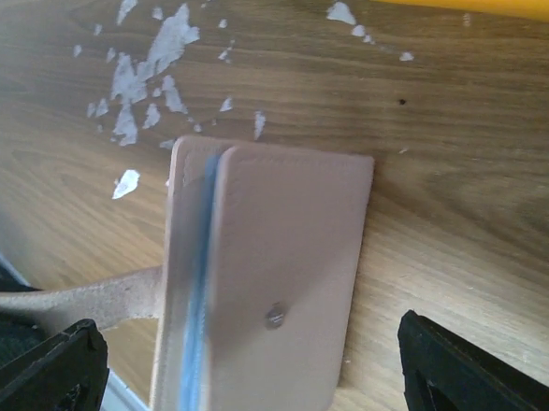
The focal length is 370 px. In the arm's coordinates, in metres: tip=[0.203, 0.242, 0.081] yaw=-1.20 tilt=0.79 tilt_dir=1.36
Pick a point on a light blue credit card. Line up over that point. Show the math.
Light blue credit card: pixel (195, 333)
Spot straight below the gripper: (360, 286)
Error right in the picture ≈ -0.023 m
Error up in the picture ≈ -0.004 m
Picture right, in the arm's axes = (cos(yaw), sin(yaw)) = (cos(-1.20), sin(-1.20)) = (0.362, -0.932)
Picture up, in the arm's axes = (-sin(yaw), cos(yaw)) = (0.932, 0.362)
Move = error right * picture right + error up * picture up = -0.023 * (0.362, -0.932) + (-0.004) * (0.932, 0.362) = (-0.012, 0.020) m
Goal = tip + move = (0.203, 0.242) + (-0.012, 0.020) = (0.191, 0.262) m
Distance to move = sqrt((-0.012)^2 + 0.020^2) = 0.023 m
Already lined up (within 0.02 m)? 0.023 >= 0.02, so no
